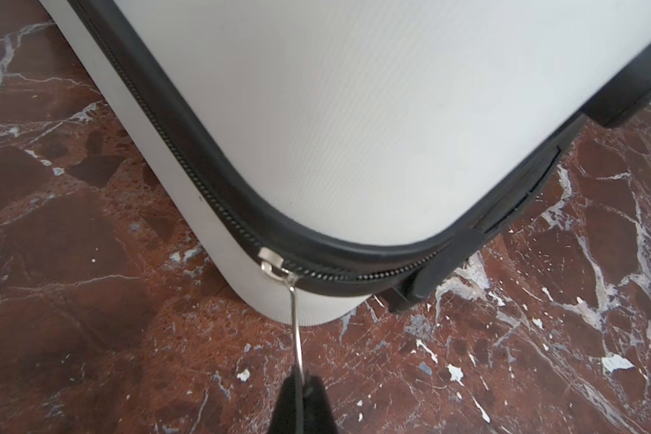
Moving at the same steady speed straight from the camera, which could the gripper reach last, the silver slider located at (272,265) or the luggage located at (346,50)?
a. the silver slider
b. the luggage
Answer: a.
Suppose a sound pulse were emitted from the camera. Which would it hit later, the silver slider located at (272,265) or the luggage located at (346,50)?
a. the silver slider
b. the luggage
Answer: a.
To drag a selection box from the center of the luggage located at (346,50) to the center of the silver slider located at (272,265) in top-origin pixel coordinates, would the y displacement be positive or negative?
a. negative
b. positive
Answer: b.
